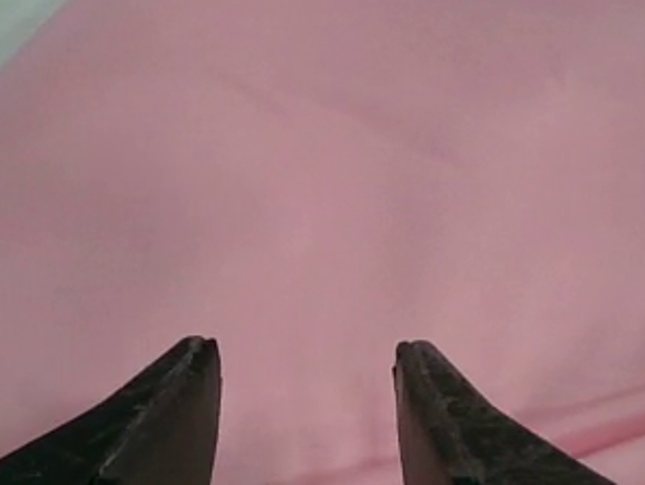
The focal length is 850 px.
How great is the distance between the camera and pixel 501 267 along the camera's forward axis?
22.5 centimetres

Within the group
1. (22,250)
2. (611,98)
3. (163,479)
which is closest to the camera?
(163,479)

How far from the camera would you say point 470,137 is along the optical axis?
0.731 feet

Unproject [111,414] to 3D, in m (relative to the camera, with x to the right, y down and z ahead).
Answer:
(-0.026, 0.021, 0.105)

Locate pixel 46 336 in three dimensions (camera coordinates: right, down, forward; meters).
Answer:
(-0.062, 0.021, 0.192)

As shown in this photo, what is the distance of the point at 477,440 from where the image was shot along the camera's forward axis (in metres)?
0.094

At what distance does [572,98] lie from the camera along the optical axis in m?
0.232

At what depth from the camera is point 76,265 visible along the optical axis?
7.66 inches

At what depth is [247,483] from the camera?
205 millimetres

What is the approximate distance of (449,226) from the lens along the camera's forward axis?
0.725 ft

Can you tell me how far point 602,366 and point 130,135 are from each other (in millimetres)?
141

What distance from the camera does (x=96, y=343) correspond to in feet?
0.641

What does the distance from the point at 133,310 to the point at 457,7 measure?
0.373ft

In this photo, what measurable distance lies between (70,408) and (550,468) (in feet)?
0.443

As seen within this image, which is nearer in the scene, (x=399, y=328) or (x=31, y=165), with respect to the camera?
(x=31, y=165)

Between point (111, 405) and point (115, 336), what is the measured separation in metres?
0.090

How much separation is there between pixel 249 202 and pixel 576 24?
104 mm

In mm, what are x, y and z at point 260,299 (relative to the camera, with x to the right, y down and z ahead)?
(-15, 14, 206)

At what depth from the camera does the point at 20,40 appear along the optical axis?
0.192m

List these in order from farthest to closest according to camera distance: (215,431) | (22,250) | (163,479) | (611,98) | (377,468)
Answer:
(611,98), (377,468), (22,250), (215,431), (163,479)

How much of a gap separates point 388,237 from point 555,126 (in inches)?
2.25

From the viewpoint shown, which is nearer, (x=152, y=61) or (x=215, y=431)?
(x=215, y=431)

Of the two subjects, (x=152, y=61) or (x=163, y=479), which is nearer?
(x=163, y=479)
